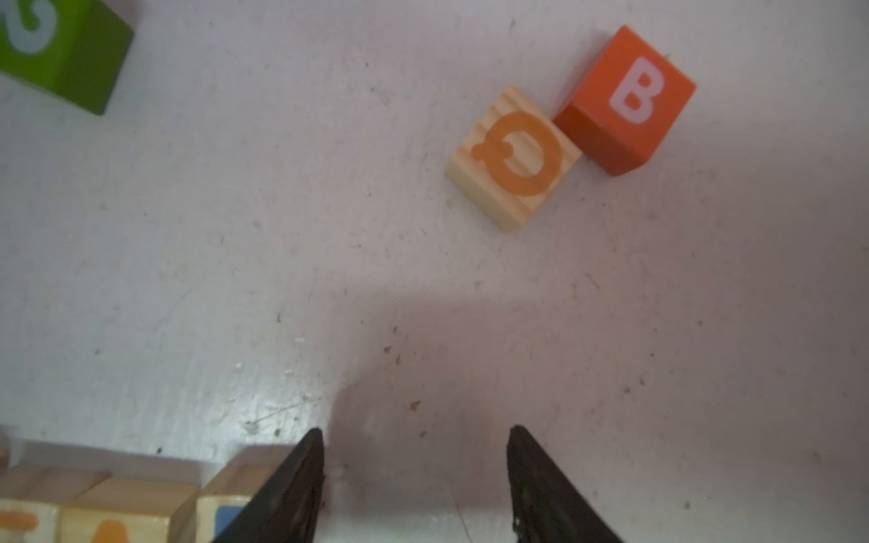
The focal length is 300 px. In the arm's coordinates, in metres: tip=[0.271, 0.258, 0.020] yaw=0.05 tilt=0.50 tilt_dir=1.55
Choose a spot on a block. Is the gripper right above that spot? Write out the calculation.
Block: pixel (629, 98)
Going straight down, the gripper lands at: (420, 426)
Offset right in the image ~ 0.065 m
Offset up in the image ~ 0.104 m
Image right, in the arm's axes = (cos(yaw), sin(yaw)) = (cos(0.05), sin(0.05)) = (0.999, 0.050)
Image up, in the arm's axes = (-sin(yaw), cos(yaw)) = (-0.050, 0.999)
Move = offset right * image right + offset up * image up = 0.065 * (0.999, 0.050) + 0.104 * (-0.050, 0.999) = (0.060, 0.107) m
New position = tip + move = (0.271, 0.258) + (0.060, 0.107) = (0.331, 0.365) m
Length of the move = sqrt(0.060**2 + 0.107**2) = 0.123 m
Lined up (within 0.02 m)? 0.123 >= 0.02, so no
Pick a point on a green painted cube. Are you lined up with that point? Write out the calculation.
Green painted cube: pixel (64, 40)
Going straight down, the gripper lands at: (420, 426)
Offset right in the image ~ -0.110 m
Offset up in the image ~ 0.115 m
Image right, in the arm's axes = (cos(yaw), sin(yaw)) = (cos(0.05), sin(0.05)) = (0.999, 0.050)
Image up, in the arm's axes = (-sin(yaw), cos(yaw)) = (-0.050, 0.999)
Move = offset right * image right + offset up * image up = -0.110 * (0.999, 0.050) + 0.115 * (-0.050, 0.999) = (-0.116, 0.109) m
New position = tip + move = (0.271, 0.258) + (-0.116, 0.109) = (0.155, 0.367) m
Length of the move = sqrt((-0.116)**2 + 0.109**2) = 0.159 m
Lined up (within 0.02 m)? 0.159 >= 0.02, so no
